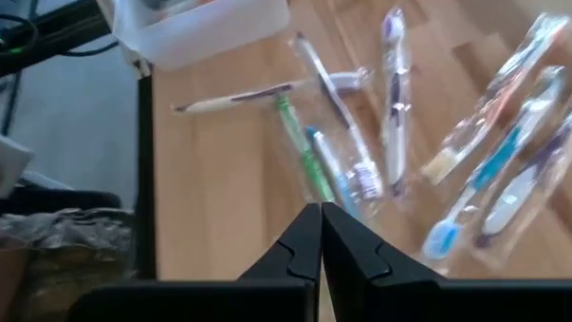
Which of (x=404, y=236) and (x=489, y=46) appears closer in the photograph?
(x=404, y=236)

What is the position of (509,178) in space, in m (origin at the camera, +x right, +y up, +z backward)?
(0.169, -0.013, -0.224)

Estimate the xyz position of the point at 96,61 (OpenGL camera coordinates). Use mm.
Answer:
(-1067, 561, -1749)

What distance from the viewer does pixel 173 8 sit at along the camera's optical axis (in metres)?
0.380

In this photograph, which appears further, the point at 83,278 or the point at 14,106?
the point at 14,106

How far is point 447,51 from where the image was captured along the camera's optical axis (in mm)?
284

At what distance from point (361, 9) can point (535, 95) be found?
18.9cm

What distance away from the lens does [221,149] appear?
30.7cm

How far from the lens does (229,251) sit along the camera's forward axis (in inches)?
10.39

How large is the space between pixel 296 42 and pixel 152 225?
0.226 metres

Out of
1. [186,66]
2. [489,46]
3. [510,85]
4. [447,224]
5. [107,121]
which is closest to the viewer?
[447,224]

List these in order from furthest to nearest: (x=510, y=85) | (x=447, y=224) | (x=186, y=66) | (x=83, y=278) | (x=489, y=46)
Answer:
(x=83, y=278)
(x=186, y=66)
(x=489, y=46)
(x=510, y=85)
(x=447, y=224)

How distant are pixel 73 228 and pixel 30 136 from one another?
4.563 ft

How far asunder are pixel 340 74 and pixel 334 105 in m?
0.036

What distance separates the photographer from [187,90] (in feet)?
1.158

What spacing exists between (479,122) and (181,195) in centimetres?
27.4

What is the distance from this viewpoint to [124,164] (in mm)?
1378

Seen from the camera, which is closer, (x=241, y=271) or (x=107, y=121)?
(x=241, y=271)

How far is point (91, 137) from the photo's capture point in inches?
59.34

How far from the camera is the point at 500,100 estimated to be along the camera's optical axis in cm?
24.9

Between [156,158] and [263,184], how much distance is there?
12.5 cm

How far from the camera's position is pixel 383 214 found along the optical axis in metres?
0.239

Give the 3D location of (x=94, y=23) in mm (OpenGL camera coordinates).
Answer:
(-265, 190, -429)
